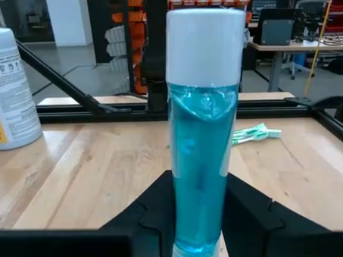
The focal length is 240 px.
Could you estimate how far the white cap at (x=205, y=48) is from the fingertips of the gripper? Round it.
0.06 metres
